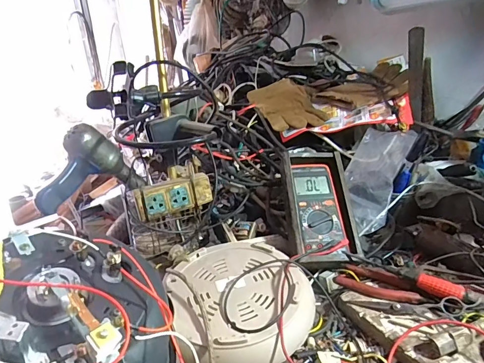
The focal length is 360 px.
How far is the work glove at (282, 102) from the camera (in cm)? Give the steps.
Edge pixels: (246, 95), (328, 118)
Real size ≈ 21.8 cm
Apparent size = √((328 − 246)² + (118 − 95)²) = 85 px
Distance from the camera = focal length × real size / apparent size = 360 × 21.8 / 85 = 92.3 cm
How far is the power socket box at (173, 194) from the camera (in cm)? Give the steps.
Edge pixels: (136, 207), (211, 186)
Real size ≈ 13.8 cm
Apparent size = √((211 − 136)² + (207 − 186)²) = 78 px
Distance from the camera = focal length × real size / apparent size = 360 × 13.8 / 78 = 63.7 cm
